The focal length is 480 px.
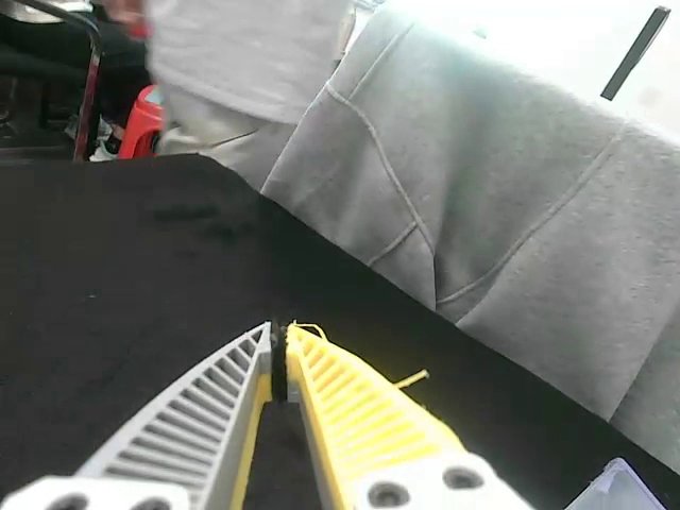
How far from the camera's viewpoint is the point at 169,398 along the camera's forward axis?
0.311 ft

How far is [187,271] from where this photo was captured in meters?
0.414

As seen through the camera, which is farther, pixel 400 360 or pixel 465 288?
pixel 465 288

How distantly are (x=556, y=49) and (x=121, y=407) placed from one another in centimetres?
188.6

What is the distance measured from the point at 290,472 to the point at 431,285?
301 millimetres

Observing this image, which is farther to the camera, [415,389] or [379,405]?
[415,389]

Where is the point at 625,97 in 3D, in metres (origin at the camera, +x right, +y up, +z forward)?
(1.062, 0.544, 1.730)

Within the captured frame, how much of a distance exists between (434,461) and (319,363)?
0.043m

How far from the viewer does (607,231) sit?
17.31 inches

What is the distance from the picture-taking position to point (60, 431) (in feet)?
0.845

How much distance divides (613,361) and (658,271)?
0.339ft

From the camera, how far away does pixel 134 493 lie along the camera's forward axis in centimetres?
6.9

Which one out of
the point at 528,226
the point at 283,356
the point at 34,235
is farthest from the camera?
the point at 528,226

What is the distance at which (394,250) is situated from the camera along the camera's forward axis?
0.547m

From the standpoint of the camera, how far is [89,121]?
3.109 feet

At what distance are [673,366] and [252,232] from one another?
0.437 metres

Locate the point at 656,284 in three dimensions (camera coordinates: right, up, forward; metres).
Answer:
(0.296, -0.031, 0.437)

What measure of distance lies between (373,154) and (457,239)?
129 millimetres

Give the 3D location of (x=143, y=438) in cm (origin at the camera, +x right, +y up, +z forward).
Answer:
(-3.1, -3.2, 8.3)

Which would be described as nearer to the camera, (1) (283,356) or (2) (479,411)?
(1) (283,356)

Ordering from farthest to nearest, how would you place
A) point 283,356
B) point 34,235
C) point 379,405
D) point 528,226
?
point 528,226, point 34,235, point 283,356, point 379,405

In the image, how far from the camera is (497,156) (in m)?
0.454

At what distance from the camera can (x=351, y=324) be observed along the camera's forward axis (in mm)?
441
